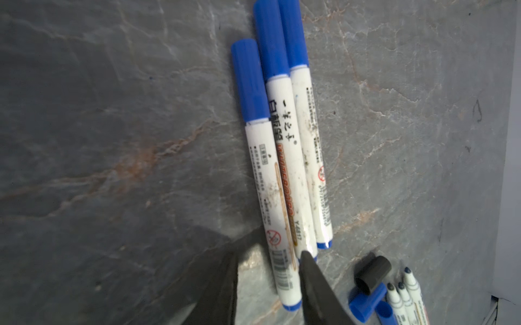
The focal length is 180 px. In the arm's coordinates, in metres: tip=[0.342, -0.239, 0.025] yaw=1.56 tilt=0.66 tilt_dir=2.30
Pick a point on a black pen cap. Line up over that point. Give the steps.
Black pen cap: at (372, 274)
Going straight down, the gripper lands at: (252, 255)
Offset right in the image ≈ 0.103 m
Offset up in the image ≈ -0.039 m
Image right, in the arm's axes = (cos(yaw), sin(yaw)) = (cos(1.56), sin(1.56)) = (0.011, 1.000)
Image up, in the arm's axes = (-sin(yaw), cos(yaw)) = (-1.000, 0.011)
Move = offset right × image right + offset up × image up = 0.103 × (0.011, 1.000) + (-0.039) × (-1.000, 0.011) = (0.040, 0.103) m
Target = tip + move = (0.342, -0.239) + (0.040, 0.103) = (0.382, -0.136) m
Length of the move = √(0.040² + 0.103²) = 0.110 m
Lined up before the move (within 0.02 m)? 0.110 ≥ 0.02, so no
